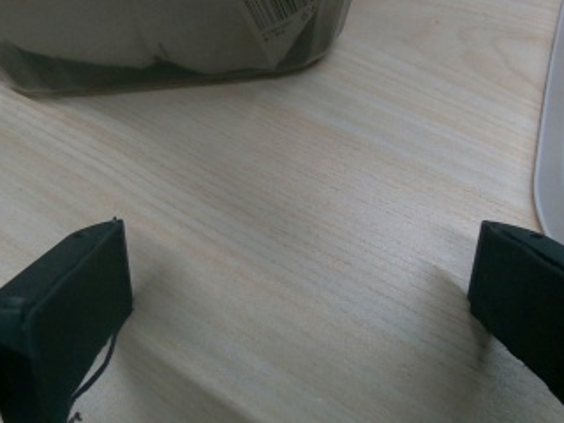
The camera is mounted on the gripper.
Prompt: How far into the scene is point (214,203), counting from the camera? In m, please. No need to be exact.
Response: 0.11 m

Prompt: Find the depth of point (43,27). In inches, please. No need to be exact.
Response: 4 in

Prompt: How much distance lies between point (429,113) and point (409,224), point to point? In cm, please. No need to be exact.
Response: 4 cm

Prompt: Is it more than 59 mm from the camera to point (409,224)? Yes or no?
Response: yes

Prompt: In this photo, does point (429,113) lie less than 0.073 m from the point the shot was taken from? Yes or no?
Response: no

